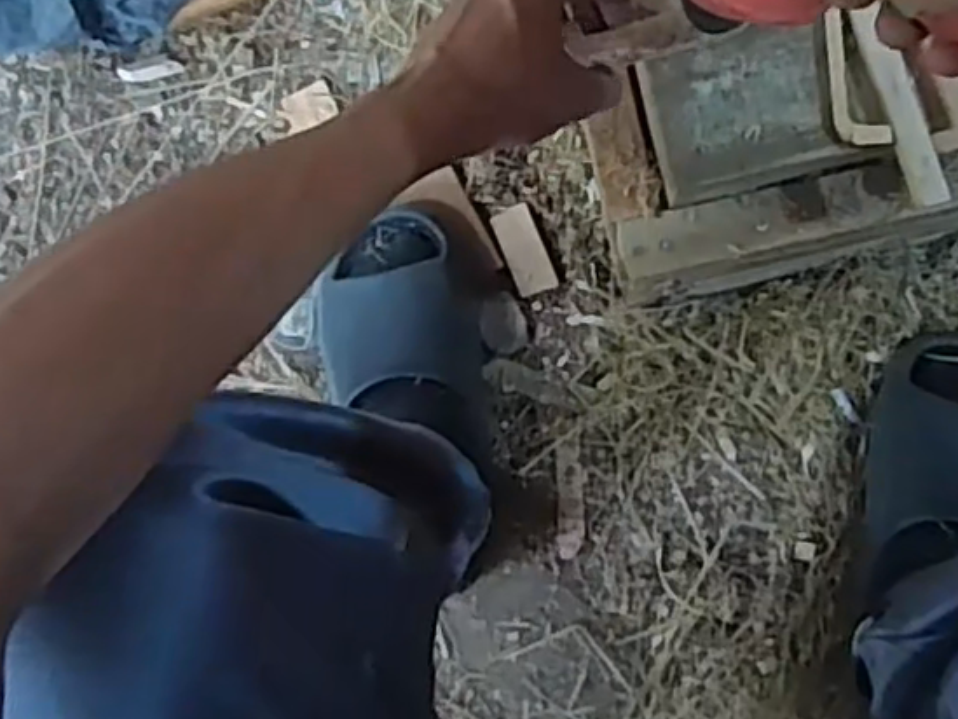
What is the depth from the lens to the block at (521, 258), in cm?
73.6
